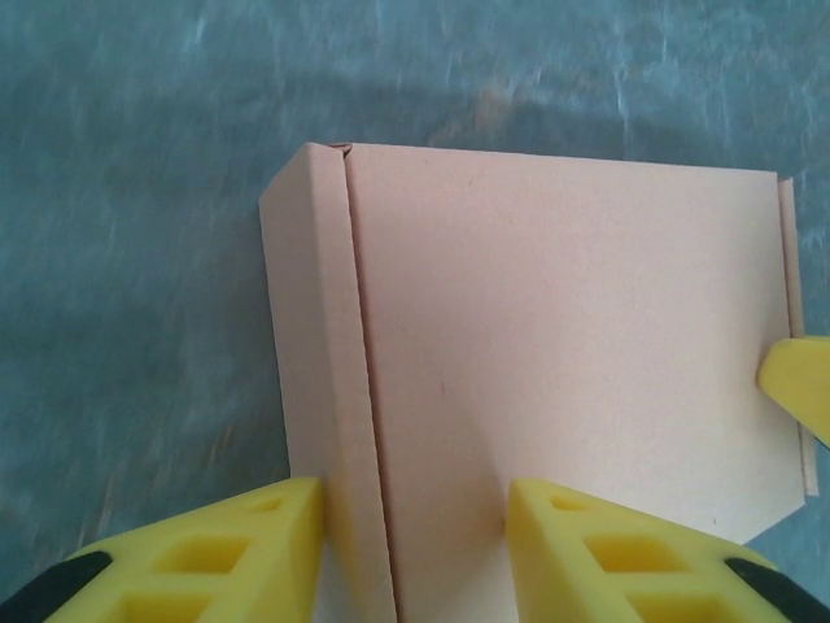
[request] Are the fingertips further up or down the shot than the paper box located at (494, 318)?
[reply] down
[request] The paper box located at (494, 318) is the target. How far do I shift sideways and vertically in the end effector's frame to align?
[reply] right: 0.015 metres; up: 0.029 metres
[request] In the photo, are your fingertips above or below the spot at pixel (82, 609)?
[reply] above
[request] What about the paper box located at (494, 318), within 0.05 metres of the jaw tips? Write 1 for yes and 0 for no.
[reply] 1
